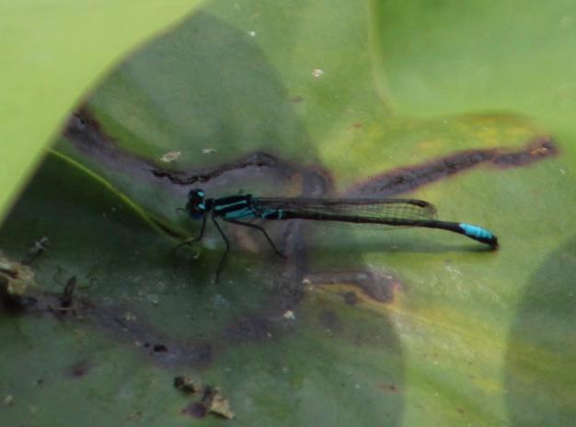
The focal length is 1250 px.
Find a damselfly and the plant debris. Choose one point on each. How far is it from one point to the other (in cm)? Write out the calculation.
Damselfly: at (321, 213), depth ≈ 12.6 cm
Plant debris: at (206, 399), depth ≈ 10.8 cm
Difference in the image plane ≈ 1.9 cm
Depth difference = 12.6 - 10.8 = 1.8 cm
Straight-line distance = sqrt(difference in the image plane^2 + depth difference^2) = sqrt(1.9^2 + 1.8^2) = 2.6 cm
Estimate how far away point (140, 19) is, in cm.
8.6
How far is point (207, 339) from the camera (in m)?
0.11
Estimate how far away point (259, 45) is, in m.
0.13
